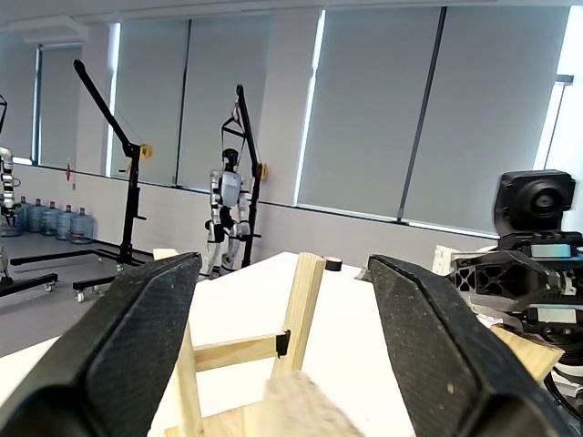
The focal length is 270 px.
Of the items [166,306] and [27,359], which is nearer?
[166,306]

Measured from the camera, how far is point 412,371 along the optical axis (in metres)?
0.068

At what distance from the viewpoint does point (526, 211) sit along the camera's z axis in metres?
0.188

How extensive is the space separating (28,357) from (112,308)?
50.7 cm

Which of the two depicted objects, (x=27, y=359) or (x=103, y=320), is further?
(x=27, y=359)

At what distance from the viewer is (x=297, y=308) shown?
0.683 ft

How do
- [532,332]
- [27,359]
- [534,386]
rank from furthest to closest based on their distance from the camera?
[27,359] → [532,332] → [534,386]

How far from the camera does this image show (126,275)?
0.071 metres

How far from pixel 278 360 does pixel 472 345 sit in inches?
7.22

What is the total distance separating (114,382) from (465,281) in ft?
0.631

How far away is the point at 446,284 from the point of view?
0.070 metres

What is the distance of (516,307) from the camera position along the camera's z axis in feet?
0.507

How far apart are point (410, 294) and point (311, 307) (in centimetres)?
14.1

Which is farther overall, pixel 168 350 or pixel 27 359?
pixel 27 359

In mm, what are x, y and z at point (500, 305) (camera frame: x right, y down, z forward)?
(120, 38, 159)

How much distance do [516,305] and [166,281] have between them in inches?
7.01

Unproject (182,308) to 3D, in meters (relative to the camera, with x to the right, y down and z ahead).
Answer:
(-0.034, 0.022, 0.086)

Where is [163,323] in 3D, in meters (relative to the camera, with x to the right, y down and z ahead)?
(-0.033, 0.022, 0.073)

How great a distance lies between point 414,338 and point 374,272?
3.1 cm

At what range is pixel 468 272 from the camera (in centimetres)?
17.8

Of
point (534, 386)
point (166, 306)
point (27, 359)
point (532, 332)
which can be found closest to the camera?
point (534, 386)

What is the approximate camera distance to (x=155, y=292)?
6.9 centimetres

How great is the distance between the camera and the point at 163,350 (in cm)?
7.2
